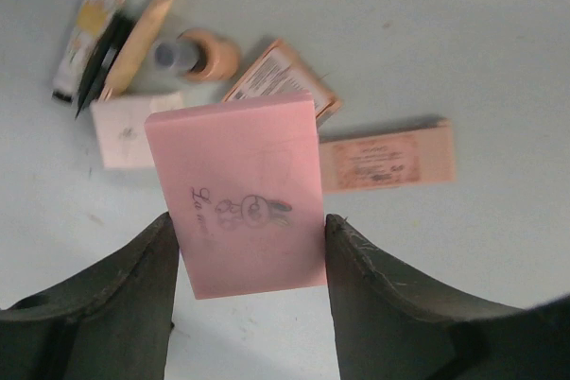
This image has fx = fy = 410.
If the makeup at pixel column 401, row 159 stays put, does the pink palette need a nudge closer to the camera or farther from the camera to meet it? farther
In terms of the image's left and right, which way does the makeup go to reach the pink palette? left
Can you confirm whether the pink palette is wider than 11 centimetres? no
